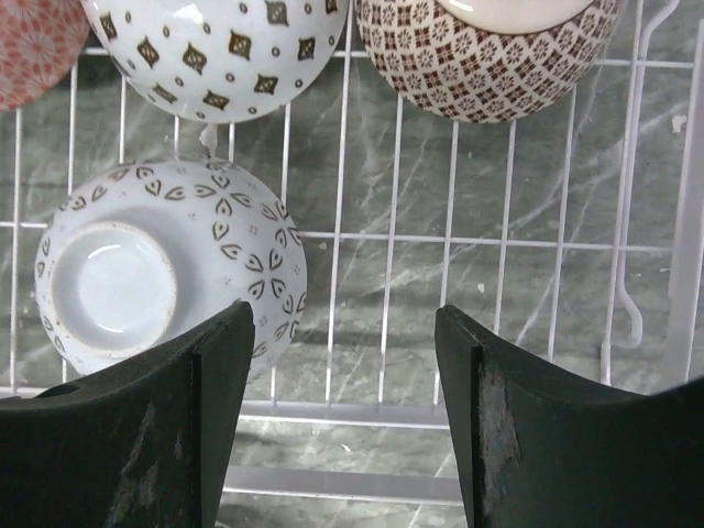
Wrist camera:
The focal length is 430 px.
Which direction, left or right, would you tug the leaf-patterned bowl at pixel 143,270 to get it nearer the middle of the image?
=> Right
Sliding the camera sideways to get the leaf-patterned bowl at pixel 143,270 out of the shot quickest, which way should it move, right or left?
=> Right
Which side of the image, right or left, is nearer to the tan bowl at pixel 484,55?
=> Right
